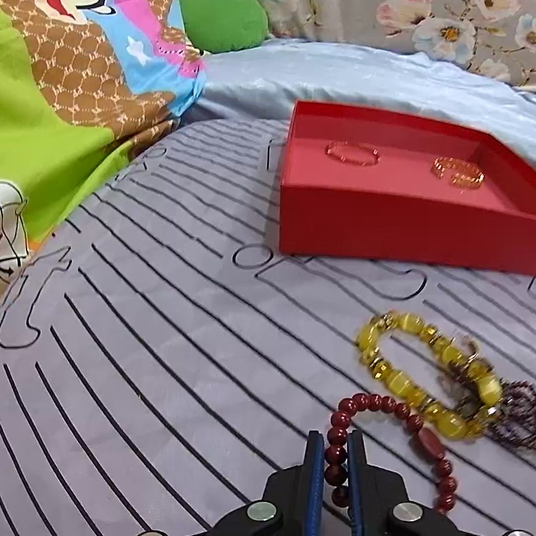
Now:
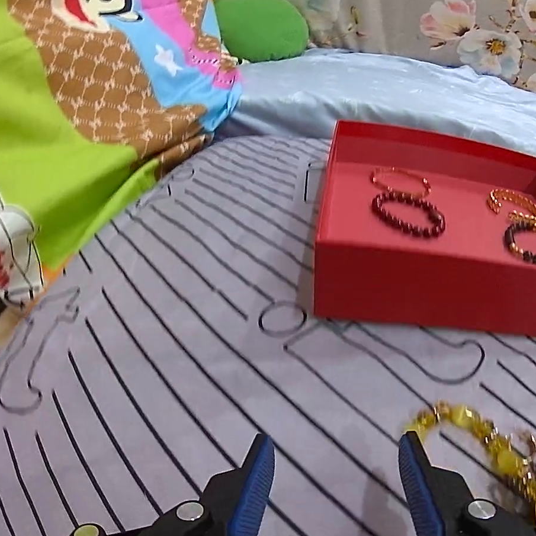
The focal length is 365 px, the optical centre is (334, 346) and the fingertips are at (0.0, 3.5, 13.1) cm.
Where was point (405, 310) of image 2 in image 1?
[358, 246]
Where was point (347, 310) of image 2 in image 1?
[308, 247]
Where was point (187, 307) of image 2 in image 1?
[169, 252]
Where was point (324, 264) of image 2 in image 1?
[288, 206]
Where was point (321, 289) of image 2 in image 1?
[285, 229]
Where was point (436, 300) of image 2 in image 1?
[381, 234]
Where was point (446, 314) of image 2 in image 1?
[394, 249]
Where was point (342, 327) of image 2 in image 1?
[303, 261]
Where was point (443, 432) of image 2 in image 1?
[393, 336]
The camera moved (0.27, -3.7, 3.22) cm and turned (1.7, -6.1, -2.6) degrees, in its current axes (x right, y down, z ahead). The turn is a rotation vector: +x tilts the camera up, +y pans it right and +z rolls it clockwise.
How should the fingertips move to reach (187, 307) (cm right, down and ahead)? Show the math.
Match in image 1: (169, 252)
Lens distortion: too large to triangulate
Depth by eye: about 19.5 cm
Right of the camera: about -8.4 cm
Down from the camera: about -2.2 cm
From the fingertips = (right, down, depth) - fingertips = (-8.4, -2.2, 19.5) - (0.0, 3.5, 13.1) = (-8.4, -5.7, 6.4) cm
Is that point where the fingertips would close? no
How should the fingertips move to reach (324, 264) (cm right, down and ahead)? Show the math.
Match in image 1: (288, 206)
Lens distortion: too large to triangulate
Depth by eye: about 16.5 cm
Right of the camera = (x - centre x) * depth / focal length = (324 - 334) * 16.5 / 365 = -0.5 cm
Down from the camera = (y - centre y) * depth / focal length = (264 - 346) * 16.5 / 365 = -3.7 cm
From the fingertips = (right, down, depth) - fingertips = (-0.5, -3.7, 16.5) - (0.0, 3.5, 13.1) = (-0.5, -7.2, 3.4) cm
Is that point where the fingertips would close? no
